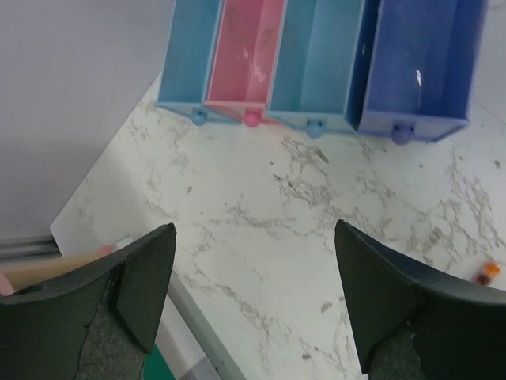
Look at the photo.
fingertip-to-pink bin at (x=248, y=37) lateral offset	0.008 m to the left.
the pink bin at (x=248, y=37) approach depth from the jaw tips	0.294 m.
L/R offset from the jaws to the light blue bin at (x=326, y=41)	0.078 m to the right.
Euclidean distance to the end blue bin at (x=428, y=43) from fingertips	0.274 m.
